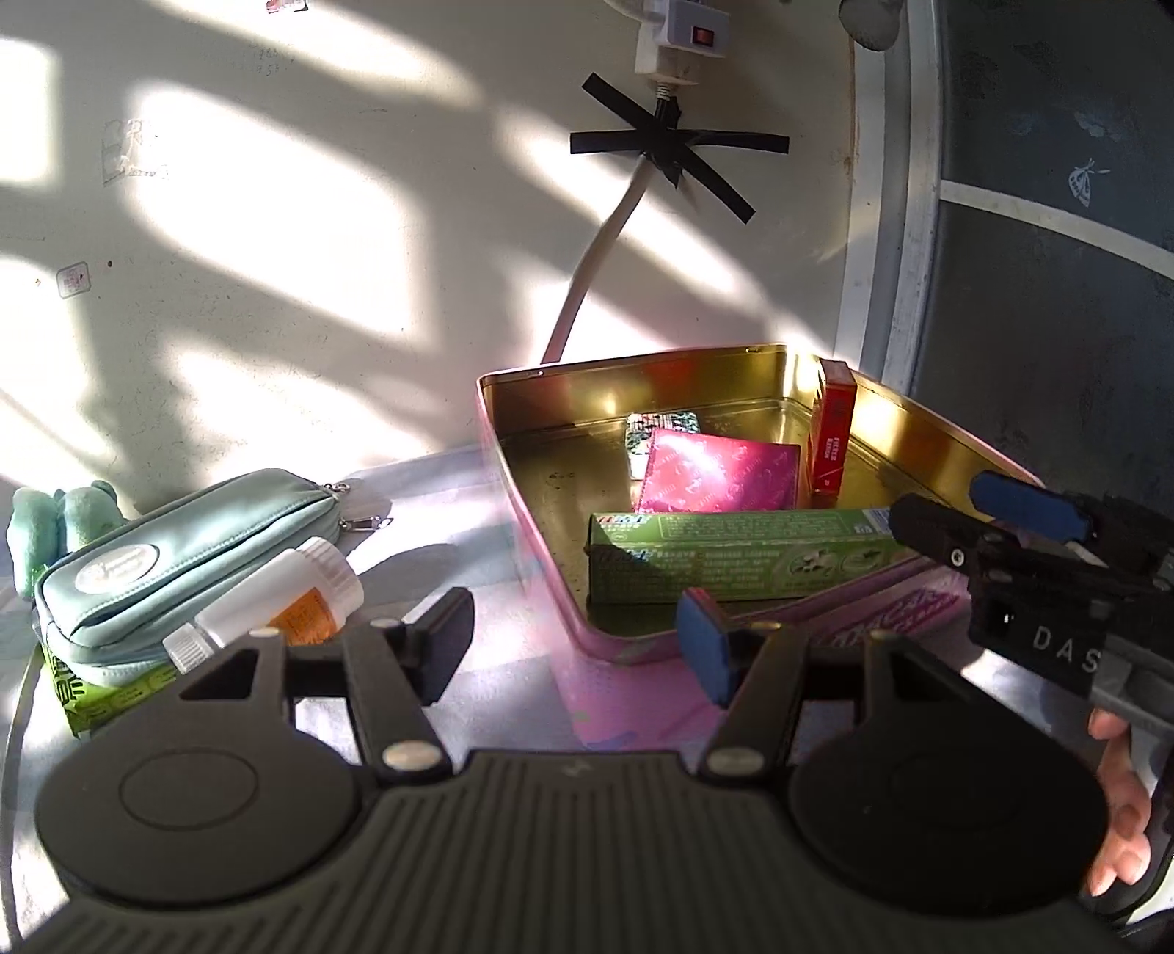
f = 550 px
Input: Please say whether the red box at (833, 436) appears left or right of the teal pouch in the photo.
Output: right
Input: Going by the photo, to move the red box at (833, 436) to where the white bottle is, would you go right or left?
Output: left
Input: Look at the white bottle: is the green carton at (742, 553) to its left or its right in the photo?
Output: right
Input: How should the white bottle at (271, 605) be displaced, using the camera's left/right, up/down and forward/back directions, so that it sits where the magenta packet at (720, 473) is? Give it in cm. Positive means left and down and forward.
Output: [-23.3, -6.2, 10.8]
